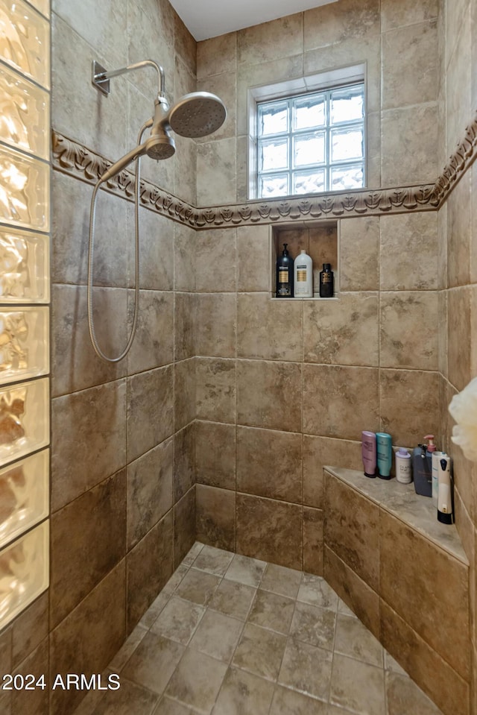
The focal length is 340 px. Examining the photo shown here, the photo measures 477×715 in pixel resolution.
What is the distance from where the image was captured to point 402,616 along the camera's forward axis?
120 cm

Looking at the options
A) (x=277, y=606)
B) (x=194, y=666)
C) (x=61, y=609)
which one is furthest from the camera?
(x=277, y=606)

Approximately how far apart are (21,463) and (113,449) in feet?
1.13

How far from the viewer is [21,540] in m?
0.89

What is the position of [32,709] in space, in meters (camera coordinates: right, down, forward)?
(-0.55, 0.94, 0.91)

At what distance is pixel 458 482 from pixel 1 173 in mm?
1598

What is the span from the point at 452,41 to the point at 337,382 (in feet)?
4.30

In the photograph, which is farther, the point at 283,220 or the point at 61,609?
the point at 283,220

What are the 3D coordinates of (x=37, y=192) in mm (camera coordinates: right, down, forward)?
(-538, -441, 914)

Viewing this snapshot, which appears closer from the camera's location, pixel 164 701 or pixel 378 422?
pixel 164 701

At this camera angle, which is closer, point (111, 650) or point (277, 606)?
point (111, 650)

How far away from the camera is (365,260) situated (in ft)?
4.89

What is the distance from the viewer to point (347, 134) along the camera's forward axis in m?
1.64

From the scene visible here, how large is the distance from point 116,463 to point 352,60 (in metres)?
1.94

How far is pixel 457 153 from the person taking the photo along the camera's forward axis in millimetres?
1108

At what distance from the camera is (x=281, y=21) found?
1.59 m

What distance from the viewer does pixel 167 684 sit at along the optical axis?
1132 mm

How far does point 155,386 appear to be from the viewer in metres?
1.44

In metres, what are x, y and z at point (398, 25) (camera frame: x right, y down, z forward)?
(0.66, -1.38, 1.42)

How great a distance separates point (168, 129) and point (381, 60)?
1.10 metres

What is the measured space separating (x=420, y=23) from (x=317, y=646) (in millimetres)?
2471

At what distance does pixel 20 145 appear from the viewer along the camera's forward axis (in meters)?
0.86

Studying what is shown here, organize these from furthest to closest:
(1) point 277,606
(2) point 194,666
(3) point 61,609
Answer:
(1) point 277,606 > (2) point 194,666 > (3) point 61,609
